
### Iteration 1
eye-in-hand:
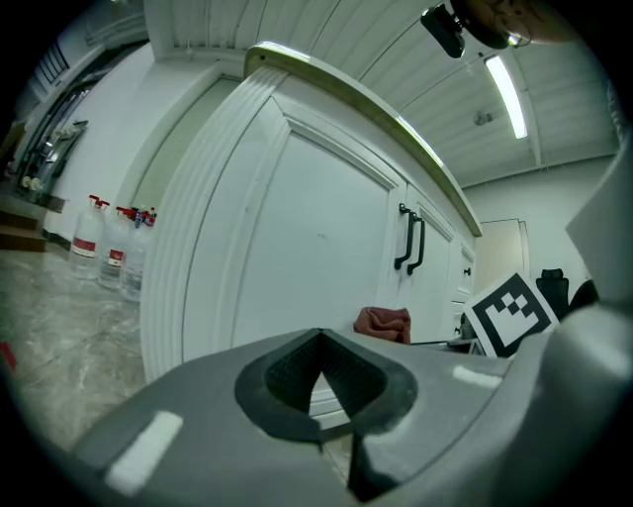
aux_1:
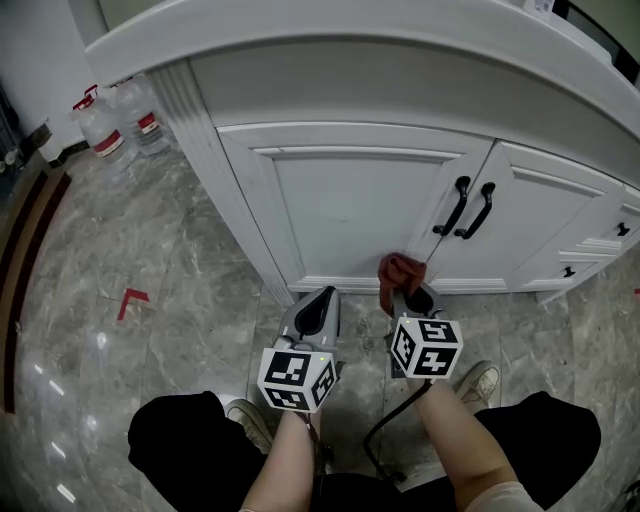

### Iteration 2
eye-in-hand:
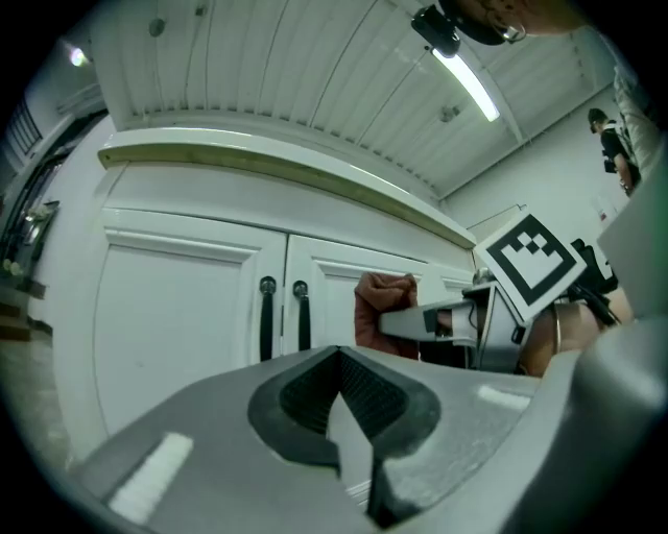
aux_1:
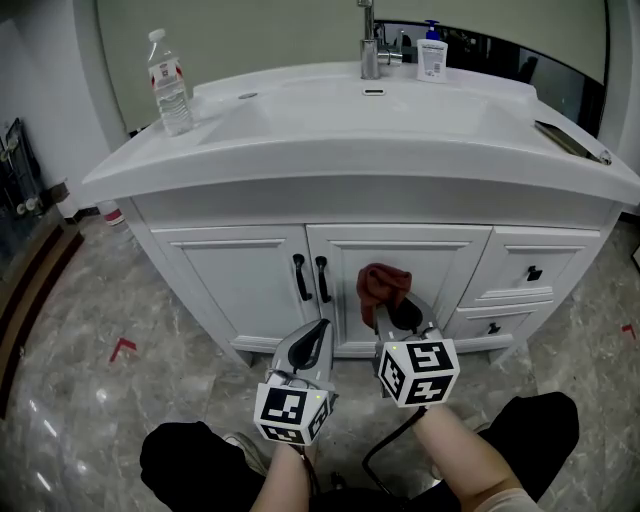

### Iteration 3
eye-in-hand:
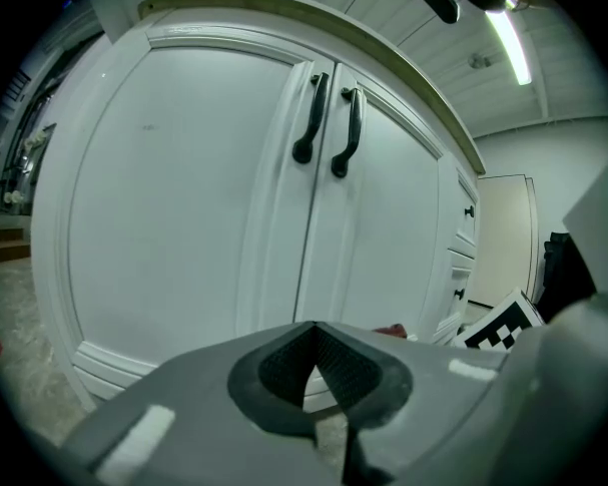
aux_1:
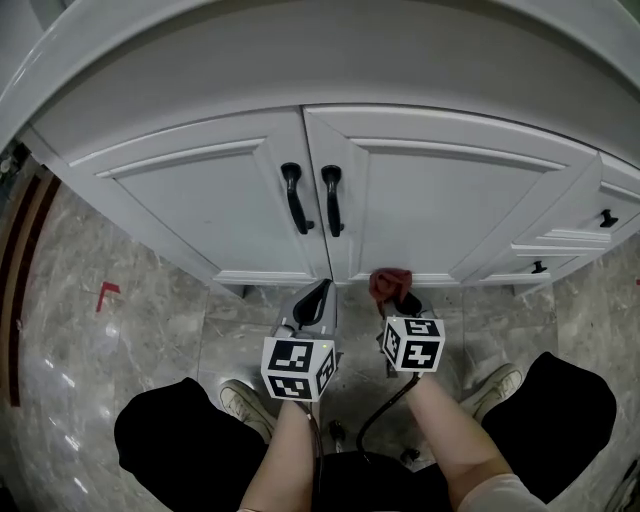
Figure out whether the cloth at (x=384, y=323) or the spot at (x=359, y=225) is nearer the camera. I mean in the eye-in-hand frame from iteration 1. The cloth at (x=384, y=323).
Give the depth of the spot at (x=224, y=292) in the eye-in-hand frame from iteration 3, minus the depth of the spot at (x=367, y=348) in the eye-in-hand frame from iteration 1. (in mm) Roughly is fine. 35 mm.
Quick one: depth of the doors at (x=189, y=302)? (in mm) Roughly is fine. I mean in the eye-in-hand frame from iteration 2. 131 mm.
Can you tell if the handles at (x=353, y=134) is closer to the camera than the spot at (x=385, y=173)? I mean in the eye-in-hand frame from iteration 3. Yes.
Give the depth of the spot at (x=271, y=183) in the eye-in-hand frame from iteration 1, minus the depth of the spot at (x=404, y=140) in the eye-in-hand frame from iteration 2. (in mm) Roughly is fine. -1619 mm.
